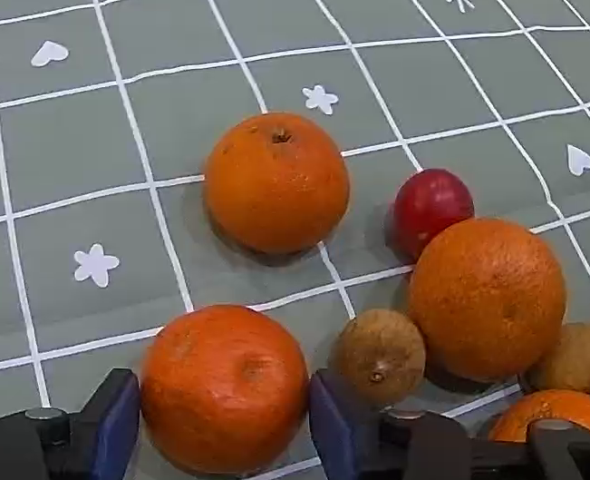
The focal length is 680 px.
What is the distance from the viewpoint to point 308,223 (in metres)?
0.201

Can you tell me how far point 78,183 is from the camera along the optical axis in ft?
0.704

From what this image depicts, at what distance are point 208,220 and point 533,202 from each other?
123 millimetres

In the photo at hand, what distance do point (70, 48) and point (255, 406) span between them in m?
0.168

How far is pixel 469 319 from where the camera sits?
17.8cm

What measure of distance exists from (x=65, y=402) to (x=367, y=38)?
19.0cm

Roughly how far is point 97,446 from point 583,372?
14.6 cm

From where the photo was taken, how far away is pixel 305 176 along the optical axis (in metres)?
0.195

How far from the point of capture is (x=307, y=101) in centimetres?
25.2

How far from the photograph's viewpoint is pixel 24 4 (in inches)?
10.13

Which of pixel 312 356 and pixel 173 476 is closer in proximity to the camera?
pixel 173 476

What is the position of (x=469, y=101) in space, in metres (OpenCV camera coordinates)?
(0.072, -0.056, 0.269)

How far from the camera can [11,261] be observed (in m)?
0.195

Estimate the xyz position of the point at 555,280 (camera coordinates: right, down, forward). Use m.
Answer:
(0.075, 0.012, 0.184)

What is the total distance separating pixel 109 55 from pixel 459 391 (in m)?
0.176

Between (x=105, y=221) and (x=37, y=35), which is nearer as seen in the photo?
(x=105, y=221)

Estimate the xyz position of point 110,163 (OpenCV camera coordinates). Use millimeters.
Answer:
(-62, -26, 221)

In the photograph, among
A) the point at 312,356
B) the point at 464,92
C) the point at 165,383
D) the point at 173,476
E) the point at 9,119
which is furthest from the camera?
the point at 464,92

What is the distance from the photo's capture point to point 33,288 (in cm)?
19.3

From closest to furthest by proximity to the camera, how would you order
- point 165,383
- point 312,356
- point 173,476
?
point 165,383 → point 173,476 → point 312,356

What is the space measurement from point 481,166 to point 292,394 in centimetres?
13.7

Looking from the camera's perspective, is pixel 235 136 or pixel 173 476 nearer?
pixel 173 476

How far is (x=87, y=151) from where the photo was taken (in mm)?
222
